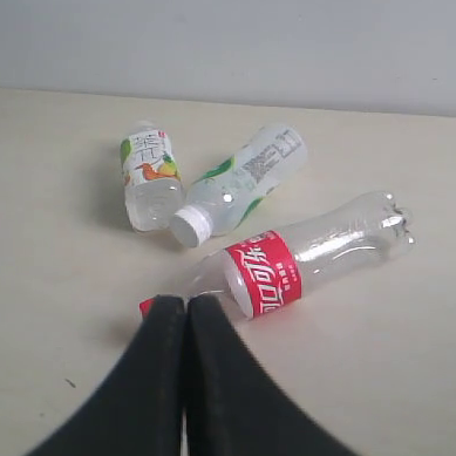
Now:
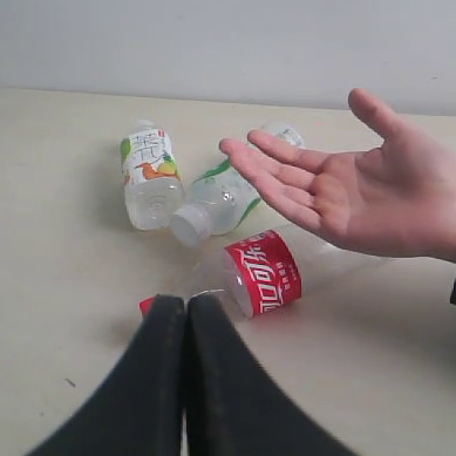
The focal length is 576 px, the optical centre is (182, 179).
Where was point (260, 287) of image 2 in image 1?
[260, 288]
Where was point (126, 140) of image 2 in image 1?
[126, 140]
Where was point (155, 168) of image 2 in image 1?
[155, 169]
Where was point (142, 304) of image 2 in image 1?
[142, 305]
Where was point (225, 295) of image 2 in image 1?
[225, 296]
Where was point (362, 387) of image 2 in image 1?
[363, 388]
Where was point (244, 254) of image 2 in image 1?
[244, 255]
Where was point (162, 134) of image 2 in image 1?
[162, 134]
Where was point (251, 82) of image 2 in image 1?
[251, 83]
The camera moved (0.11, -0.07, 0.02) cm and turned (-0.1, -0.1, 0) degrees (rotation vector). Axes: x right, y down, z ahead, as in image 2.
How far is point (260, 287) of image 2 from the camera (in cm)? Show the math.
In image 1: (260, 288)
Lens distortion: small
Without the rotation = (260, 288) rotated by (0.1, 0.1, 0) degrees = (261, 287)
Disparity in x = 261 - 260 = 1 px, too small to triangulate
Estimated depth ~ 46.5 cm
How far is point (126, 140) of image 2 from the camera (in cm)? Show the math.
In image 1: (126, 140)
Lens distortion: small
Without the rotation = (126, 140) rotated by (0.1, 0.1, 0) degrees = (127, 139)
Disparity in x = 127 - 126 = 1 px, too small to triangulate
Estimated depth ~ 65.8 cm
